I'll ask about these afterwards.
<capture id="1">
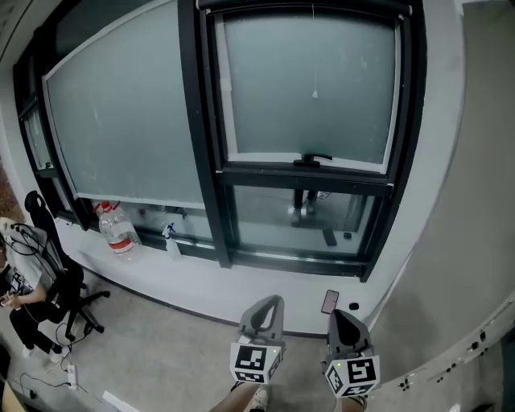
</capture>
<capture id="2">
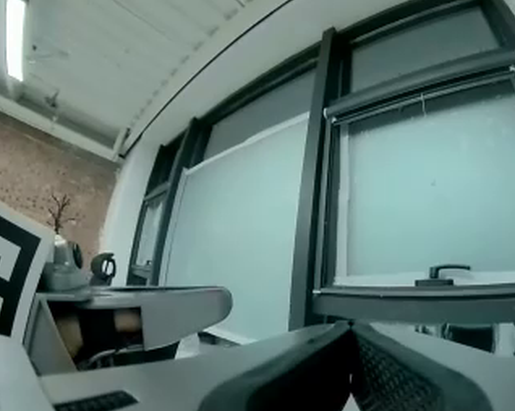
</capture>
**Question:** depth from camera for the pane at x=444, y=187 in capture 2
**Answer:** It's roughly 63 cm from the lens.

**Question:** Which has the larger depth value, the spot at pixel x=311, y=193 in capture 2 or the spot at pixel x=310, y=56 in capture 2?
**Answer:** Probably the spot at pixel x=310, y=56 in capture 2.

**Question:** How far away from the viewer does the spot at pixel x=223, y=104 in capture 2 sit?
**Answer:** Its depth is about 218 cm.

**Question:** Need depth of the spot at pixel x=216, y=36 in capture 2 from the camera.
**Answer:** It's about 178 cm away.

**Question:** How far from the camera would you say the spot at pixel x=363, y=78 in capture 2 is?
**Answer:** Around 116 cm.

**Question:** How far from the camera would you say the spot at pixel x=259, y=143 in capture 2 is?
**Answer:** Its depth is about 152 cm.

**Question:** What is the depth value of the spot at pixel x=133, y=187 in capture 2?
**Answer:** Roughly 288 cm.

